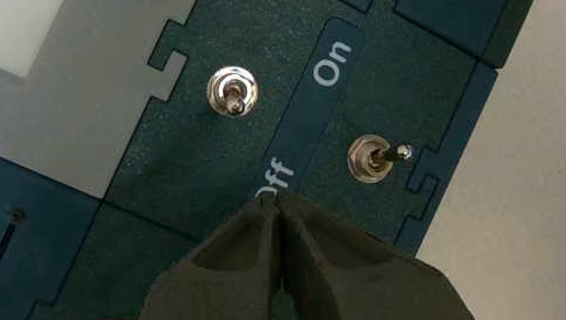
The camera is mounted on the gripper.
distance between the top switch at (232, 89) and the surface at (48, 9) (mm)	63
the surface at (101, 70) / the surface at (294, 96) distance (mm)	63
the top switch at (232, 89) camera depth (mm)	164
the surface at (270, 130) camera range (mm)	169
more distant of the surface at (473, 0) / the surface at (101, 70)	surface at (473, 0)
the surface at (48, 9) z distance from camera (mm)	147
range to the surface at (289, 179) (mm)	172
